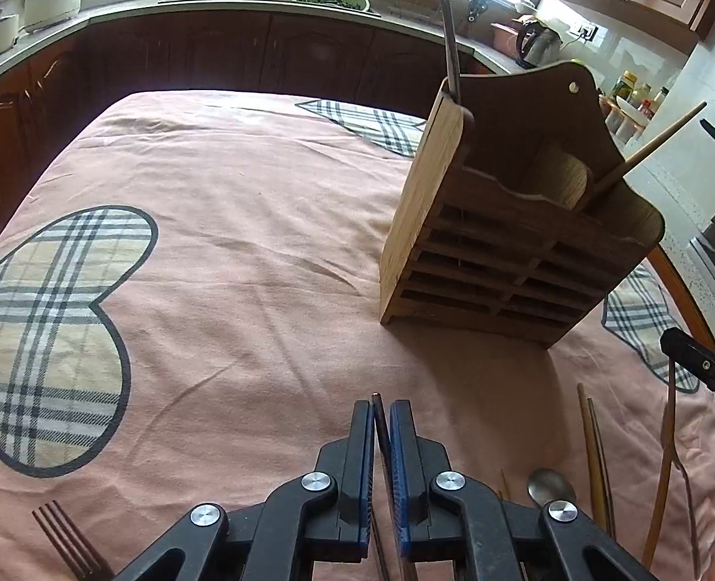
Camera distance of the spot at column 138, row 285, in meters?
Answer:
0.213 m, roughly.
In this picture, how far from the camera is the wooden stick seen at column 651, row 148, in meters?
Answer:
Looks like 0.189 m.
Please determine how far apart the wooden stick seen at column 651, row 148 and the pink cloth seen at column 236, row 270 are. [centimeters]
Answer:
Looks like 32.1 cm.
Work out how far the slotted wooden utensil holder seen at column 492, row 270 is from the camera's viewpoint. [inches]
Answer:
Looks like 8.3 in.
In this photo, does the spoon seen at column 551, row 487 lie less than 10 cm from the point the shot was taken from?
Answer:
no
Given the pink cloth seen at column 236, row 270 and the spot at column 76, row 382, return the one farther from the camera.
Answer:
The more distant is the pink cloth seen at column 236, row 270.
